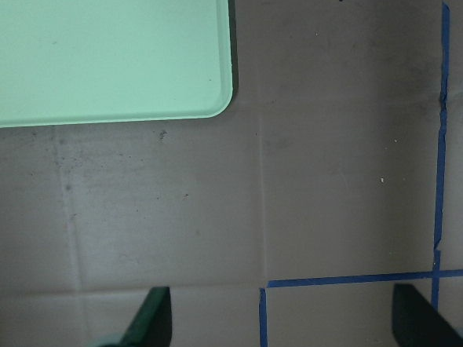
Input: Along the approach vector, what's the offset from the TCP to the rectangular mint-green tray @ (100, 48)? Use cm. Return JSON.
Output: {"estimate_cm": 28.6}
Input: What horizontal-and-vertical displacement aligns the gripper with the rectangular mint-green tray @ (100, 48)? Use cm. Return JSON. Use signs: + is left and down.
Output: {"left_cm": 19.5, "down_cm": -16.5}
